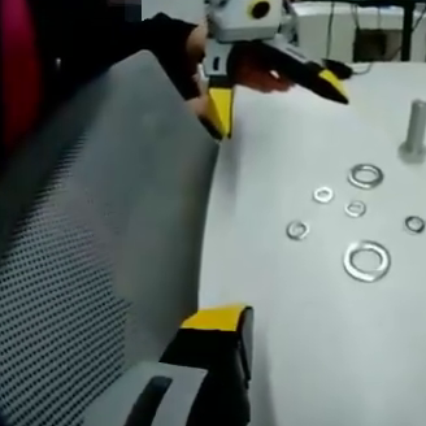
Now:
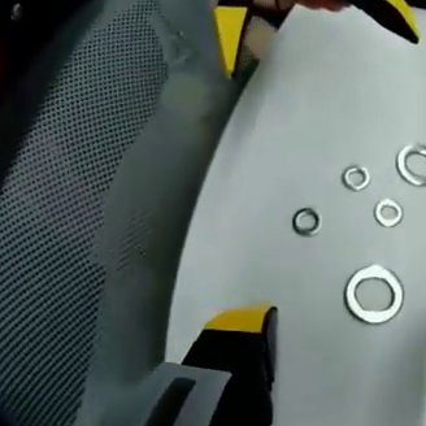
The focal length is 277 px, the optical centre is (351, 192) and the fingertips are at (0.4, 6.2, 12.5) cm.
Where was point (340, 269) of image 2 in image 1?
[334, 252]
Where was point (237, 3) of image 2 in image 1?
[222, 86]
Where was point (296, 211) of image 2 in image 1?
[287, 225]
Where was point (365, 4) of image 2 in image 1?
[306, 82]
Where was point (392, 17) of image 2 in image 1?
[327, 88]
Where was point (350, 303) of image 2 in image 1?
[350, 270]
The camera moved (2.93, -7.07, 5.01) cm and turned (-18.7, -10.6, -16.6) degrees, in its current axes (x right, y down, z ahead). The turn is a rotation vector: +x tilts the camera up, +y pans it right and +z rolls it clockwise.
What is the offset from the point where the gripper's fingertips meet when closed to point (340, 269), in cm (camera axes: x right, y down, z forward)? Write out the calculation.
In image 1: (334, 252)
Lens distortion: small
Corrected for the turn = (334, 252) rotated by (18.7, 10.6, 16.6) degrees = (382, 162)
Disparity in y = 162 - 269 = -107 px
Pixels from centre = 162 - 192 = -30 px
Depth = (focal length × move down - pixels from centre × move ahead) / disparity = (277 × (-7.07) - (-30) × 5.01) / (-107) = (-1958.39 - (-150.3)) / (-107) = -1808.09 / (-107) = 16.9 cm
Right of the camera ≈ -0.7 cm
Down from the camera ≈ 4.9 cm
From the fingertips = (right, down, depth) - fingertips = (-0.7, 4.9, 16.9) - (0.4, 6.2, 12.5) = (-1.1, -1.3, 4.4) cm
Between the fingers? no
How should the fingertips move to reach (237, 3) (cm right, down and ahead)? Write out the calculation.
In image 1: (222, 86)
Lens distortion: too large to triangulate
Estimated depth ≈ 13.4 cm
Right of the camera ≈ -7.2 cm
Down from the camera ≈ -12.0 cm
From the fingertips = (right, down, depth) - fingertips = (-7.2, -12.0, 13.4) - (0.4, 6.2, 12.5) = (-7.6, -18.2, 0.9) cm
Between the fingers? no
